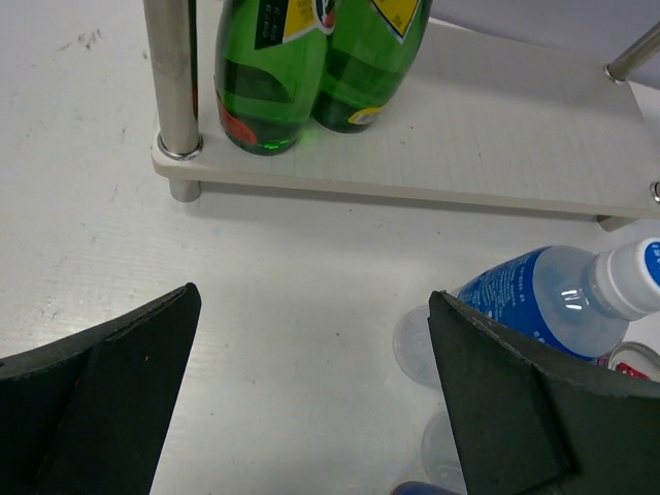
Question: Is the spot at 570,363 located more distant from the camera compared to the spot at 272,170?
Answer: Nope

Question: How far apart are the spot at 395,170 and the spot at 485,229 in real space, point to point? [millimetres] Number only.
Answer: 142

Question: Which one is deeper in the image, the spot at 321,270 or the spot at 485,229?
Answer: spot at 485,229

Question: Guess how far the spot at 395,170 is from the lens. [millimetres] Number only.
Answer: 324

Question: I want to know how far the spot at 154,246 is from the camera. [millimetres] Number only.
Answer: 316

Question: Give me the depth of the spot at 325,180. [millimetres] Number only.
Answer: 305

